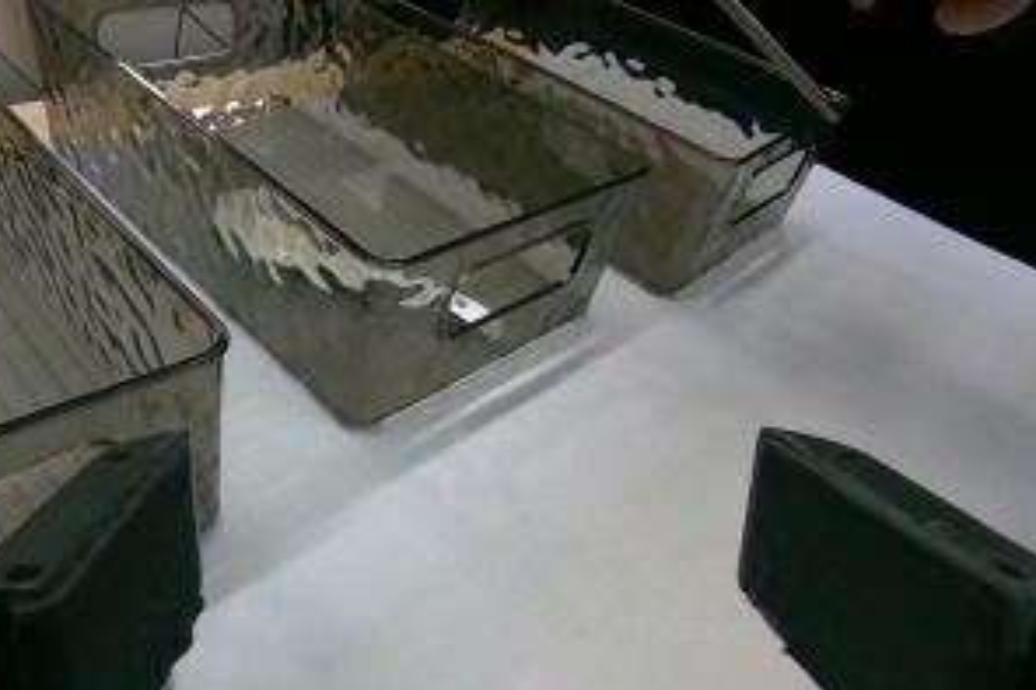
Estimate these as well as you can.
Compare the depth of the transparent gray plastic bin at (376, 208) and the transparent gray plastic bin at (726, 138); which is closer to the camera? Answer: The transparent gray plastic bin at (376, 208).
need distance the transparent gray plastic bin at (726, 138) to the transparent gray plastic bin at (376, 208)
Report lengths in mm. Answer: About 237 mm.
